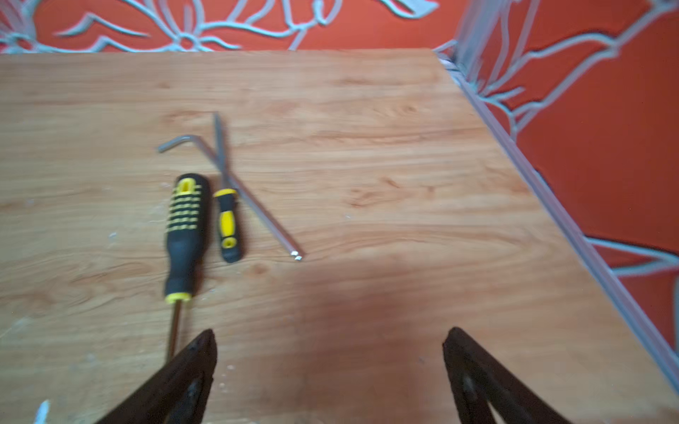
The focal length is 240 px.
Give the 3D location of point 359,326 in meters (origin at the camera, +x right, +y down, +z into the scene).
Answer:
(0.019, 0.078, 0.163)

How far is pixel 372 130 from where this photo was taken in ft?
0.913

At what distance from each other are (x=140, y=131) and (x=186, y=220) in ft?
0.529

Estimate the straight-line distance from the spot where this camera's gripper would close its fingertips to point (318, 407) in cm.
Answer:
7.5

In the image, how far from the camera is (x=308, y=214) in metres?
0.210

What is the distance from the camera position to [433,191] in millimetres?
231

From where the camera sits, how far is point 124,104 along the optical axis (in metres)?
0.286

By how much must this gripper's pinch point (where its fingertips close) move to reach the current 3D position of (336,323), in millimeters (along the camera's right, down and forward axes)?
(4, 26, 69)

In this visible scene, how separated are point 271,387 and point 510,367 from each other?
15.2cm

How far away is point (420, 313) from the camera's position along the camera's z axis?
0.169 meters

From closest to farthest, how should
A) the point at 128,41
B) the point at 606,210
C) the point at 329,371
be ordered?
the point at 329,371 < the point at 606,210 < the point at 128,41

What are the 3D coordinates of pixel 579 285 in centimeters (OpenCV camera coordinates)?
(19.3, 5.9, 18.5)

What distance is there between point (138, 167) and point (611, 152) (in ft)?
1.544

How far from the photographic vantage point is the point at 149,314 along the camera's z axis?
16.1 cm

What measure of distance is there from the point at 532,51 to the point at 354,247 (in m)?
0.352

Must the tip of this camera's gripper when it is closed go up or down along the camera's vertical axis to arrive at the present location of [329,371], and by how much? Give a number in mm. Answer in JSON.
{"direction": "down", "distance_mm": 47}

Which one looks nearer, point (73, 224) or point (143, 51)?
point (73, 224)

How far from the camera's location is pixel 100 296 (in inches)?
6.56

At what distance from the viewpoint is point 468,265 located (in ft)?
0.624

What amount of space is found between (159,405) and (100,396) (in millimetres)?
125

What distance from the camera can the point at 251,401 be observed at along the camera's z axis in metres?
0.138

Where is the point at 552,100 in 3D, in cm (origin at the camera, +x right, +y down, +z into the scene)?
(27.1, -12.0, 29.1)

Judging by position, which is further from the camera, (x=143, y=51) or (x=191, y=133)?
(x=143, y=51)

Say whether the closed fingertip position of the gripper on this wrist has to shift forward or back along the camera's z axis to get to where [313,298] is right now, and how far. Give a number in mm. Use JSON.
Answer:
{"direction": "forward", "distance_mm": 77}

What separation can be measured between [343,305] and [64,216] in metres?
0.243

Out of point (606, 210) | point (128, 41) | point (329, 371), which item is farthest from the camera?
point (128, 41)

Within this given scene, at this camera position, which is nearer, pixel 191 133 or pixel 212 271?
pixel 212 271
